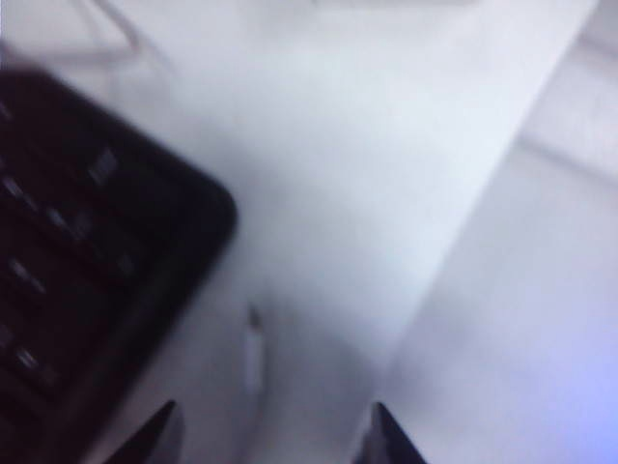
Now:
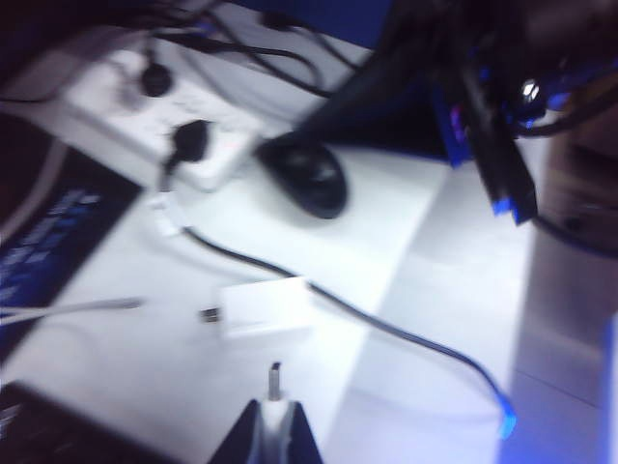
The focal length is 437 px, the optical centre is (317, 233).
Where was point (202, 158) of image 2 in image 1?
out of view
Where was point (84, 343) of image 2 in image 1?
out of view
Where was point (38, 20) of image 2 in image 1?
out of view
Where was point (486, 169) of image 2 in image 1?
moved
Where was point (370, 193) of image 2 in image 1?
out of view
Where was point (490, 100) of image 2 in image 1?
out of view
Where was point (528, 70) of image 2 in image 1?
out of view
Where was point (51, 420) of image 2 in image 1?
[19, 82]
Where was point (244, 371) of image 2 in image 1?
[368, 56]
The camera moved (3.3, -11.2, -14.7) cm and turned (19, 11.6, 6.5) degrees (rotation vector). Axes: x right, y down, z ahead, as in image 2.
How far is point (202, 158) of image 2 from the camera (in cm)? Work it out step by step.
Same point in image 1: out of view, so can't triangulate
Depth by eye: about 39.0 cm
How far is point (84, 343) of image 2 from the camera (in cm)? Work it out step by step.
Same point in image 1: out of view, so can't triangulate
Depth by eye: about 32.5 cm
